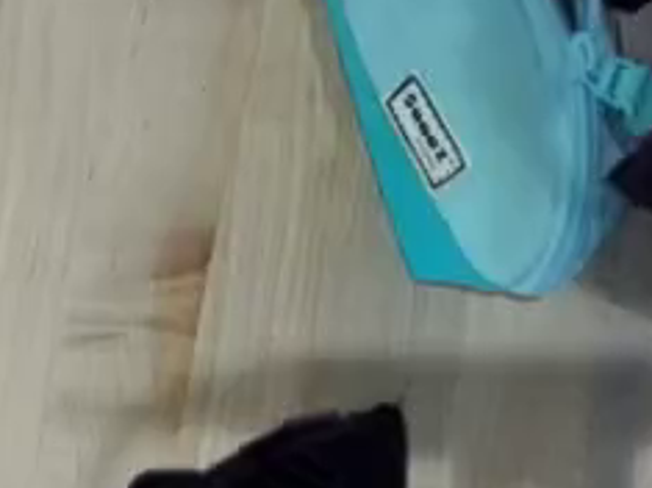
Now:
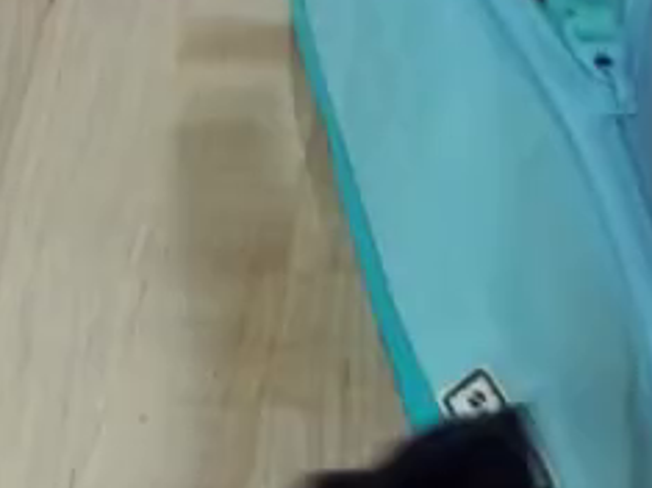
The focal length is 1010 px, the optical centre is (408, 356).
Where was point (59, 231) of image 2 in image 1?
out of view
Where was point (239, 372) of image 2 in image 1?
[224, 89]
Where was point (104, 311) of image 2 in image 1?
[111, 36]
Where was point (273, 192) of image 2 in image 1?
out of view
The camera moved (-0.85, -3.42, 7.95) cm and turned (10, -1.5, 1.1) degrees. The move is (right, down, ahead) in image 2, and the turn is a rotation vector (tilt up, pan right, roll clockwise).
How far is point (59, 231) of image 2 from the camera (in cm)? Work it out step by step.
Match in image 1: out of view, so can't triangulate
Depth by eye: about 30.3 cm
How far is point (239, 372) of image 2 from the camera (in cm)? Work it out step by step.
Match in image 1: (224, 89)
Lens distortion: small
With the camera's turn undone = (224, 89) rotated by (-10, 1.5, -1.1) degrees = (253, 275)
Shift in y = 275 - 372 = -97 px
Pixels from centre = 275 - 356 = -81 px
Depth = (focal length * move down - pixels from centre * move ahead) / shift = (1010 * (-3.42) - (-81) * 7.95) / (-97) = (-3454.2 - (-643.95)) / (-97) = -2810.25 / (-97) = 29.0 cm
